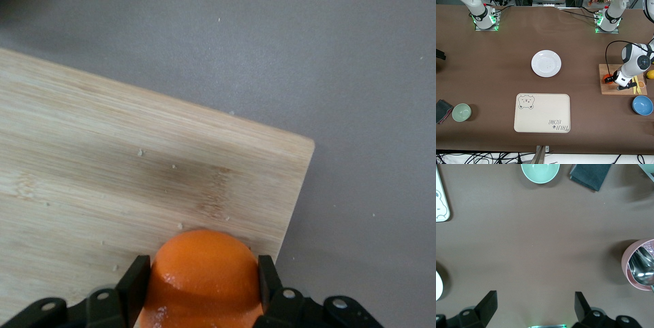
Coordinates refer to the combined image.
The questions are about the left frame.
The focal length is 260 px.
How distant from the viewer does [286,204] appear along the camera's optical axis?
18.4cm

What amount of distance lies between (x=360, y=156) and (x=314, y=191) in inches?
1.67

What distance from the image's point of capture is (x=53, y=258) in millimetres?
183

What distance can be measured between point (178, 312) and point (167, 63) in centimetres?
14.7

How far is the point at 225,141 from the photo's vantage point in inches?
6.85

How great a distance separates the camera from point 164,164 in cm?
17.5

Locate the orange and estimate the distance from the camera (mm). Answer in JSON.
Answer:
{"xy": [203, 270], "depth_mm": 136}

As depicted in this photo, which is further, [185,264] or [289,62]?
[289,62]

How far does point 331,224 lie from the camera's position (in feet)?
0.658

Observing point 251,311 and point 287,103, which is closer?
point 251,311

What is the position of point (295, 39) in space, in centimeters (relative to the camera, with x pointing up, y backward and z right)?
(8.5, -17.6, 5.0)

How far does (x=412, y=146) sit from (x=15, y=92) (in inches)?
10.73

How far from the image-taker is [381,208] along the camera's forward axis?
7.90 inches

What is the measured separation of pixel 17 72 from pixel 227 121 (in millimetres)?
132

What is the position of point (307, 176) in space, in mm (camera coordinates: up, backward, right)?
(-7, -193, 64)

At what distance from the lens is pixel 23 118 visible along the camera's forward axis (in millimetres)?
165

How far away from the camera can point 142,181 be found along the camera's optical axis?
176 mm

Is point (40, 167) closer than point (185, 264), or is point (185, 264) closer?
point (185, 264)
